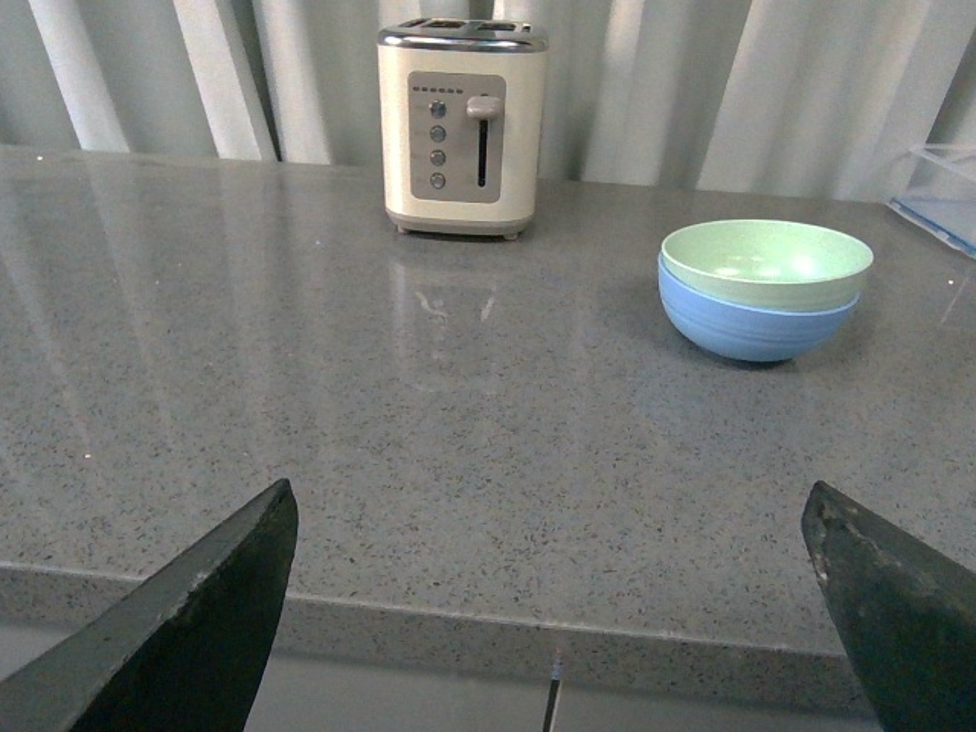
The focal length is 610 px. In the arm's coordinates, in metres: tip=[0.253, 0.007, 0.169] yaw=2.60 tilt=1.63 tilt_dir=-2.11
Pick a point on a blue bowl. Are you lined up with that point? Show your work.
Blue bowl: pixel (726, 328)
Going straight down, the gripper lands: below the picture
Error right in the picture ~ 0.148 m
Error up in the picture ~ 0.284 m
Picture right, in the arm's axes = (cos(yaw), sin(yaw)) = (cos(2.60), sin(2.60)) = (-0.857, 0.516)
Picture up, in the arm's axes = (-sin(yaw), cos(yaw)) = (-0.516, -0.857)
Move = error right * picture right + error up * picture up = 0.148 * (-0.857, 0.516) + 0.284 * (-0.516, -0.857) = (-0.273, -0.167) m
Goal = tip + move = (0.253, 0.007) + (-0.273, -0.167) = (-0.020, -0.160) m
Distance to move = sqrt((-0.273)**2 + (-0.167)**2) = 0.320 m
Lined up (within 0.02 m)? 0.320 >= 0.02, so no
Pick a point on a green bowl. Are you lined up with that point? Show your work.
Green bowl: pixel (778, 266)
Going straight down, the gripper lands: below the picture
Error right in the picture ~ 0.214 m
Error up in the picture ~ 0.368 m
Picture right, in the arm's axes = (cos(yaw), sin(yaw)) = (cos(2.60), sin(2.60)) = (-0.857, 0.516)
Picture up, in the arm's axes = (-sin(yaw), cos(yaw)) = (-0.516, -0.857)
Move = error right * picture right + error up * picture up = 0.214 * (-0.857, 0.516) + 0.368 * (-0.516, -0.857) = (-0.373, -0.205) m
Goal = tip + move = (0.253, 0.007) + (-0.373, -0.205) = (-0.120, -0.198) m
Distance to move = sqrt((-0.373)**2 + (-0.205)**2) = 0.426 m
Lined up (within 0.02 m)? 0.426 >= 0.02, so no
